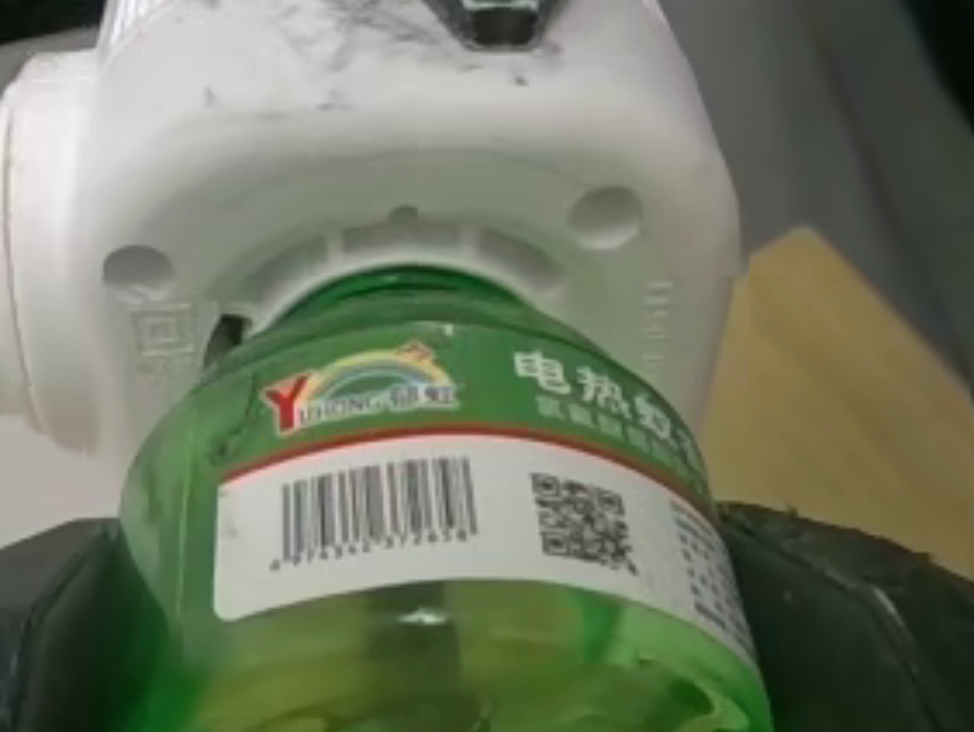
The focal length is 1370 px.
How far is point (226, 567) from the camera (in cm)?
7.8
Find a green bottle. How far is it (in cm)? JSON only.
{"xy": [450, 709], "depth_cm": 7.6}
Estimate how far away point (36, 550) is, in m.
0.087
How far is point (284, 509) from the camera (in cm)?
7.8
